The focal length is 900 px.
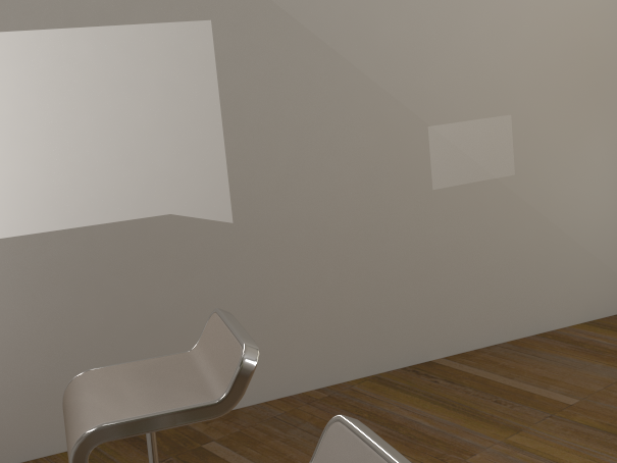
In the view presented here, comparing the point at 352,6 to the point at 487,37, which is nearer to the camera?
the point at 352,6

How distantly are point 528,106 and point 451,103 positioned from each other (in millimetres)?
443

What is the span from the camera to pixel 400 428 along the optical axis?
363 centimetres

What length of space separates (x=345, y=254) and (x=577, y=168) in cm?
134

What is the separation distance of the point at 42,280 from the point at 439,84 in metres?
1.90

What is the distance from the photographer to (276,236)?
12.9 feet

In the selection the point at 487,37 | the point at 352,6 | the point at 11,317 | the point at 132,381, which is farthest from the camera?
the point at 487,37

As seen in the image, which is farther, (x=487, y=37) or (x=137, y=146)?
(x=487, y=37)

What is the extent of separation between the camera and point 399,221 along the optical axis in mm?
4143

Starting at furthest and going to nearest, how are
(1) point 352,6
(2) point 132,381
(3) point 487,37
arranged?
(3) point 487,37 > (1) point 352,6 > (2) point 132,381

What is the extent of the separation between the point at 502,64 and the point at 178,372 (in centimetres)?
254

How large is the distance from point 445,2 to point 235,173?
125 cm

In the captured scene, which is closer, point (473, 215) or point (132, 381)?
point (132, 381)

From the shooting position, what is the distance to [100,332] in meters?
3.71

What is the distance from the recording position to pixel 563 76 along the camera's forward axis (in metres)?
4.37

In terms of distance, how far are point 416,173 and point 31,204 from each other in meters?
1.66

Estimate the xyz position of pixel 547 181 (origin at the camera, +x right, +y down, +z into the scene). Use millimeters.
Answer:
(1190, -250, 4426)

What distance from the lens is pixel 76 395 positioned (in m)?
2.28

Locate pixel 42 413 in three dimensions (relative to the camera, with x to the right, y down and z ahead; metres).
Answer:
(-1.03, 0.70, 3.68)

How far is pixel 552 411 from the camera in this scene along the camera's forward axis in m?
3.64

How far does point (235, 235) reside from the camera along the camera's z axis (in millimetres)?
3855

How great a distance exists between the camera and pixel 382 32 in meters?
3.96

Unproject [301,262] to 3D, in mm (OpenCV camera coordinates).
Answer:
(-29, 135, 3992)
